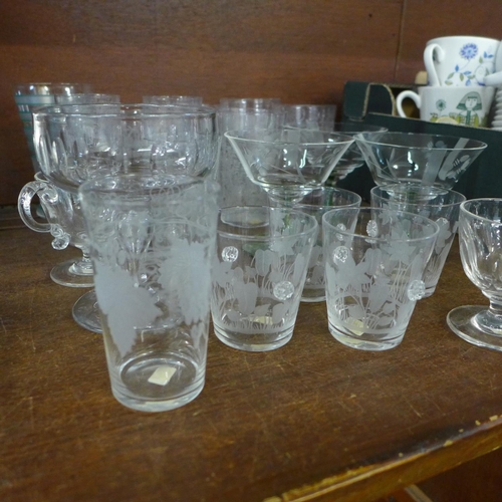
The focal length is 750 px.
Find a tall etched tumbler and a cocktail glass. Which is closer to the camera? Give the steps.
Tall etched tumbler: pixel (152, 283), depth ≈ 43.1 cm
Cocktail glass: pixel (418, 157), depth ≈ 60.2 cm
Compare the depths: 43.1 < 60.2
Closer to the camera: tall etched tumbler
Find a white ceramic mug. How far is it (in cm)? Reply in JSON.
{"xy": [451, 104], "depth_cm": 70.5}
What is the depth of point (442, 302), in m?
0.549
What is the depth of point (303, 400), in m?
0.441
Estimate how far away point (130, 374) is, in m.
0.441
